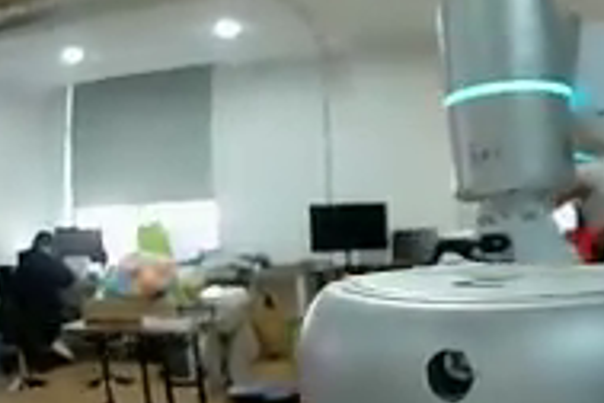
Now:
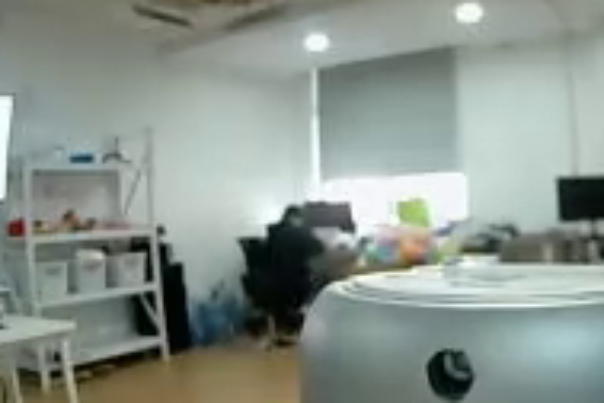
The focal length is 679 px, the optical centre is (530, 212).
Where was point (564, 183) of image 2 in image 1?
[317, 212]
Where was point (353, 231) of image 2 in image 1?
[103, 261]
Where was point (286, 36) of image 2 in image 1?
[43, 46]
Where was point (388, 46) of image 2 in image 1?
[145, 61]
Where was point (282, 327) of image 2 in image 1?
[34, 366]
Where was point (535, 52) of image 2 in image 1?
[291, 73]
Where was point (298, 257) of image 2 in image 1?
[48, 289]
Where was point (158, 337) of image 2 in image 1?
out of view
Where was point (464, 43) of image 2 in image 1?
[222, 60]
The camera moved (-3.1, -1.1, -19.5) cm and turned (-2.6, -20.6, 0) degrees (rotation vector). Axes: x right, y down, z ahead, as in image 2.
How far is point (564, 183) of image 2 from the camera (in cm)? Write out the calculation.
In image 1: (317, 212)
Lens distortion: too large to triangulate
Depth ≈ 502.1 cm
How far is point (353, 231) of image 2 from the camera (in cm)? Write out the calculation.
In image 1: (103, 261)
Lens distortion: too large to triangulate
Depth ≈ 567.7 cm
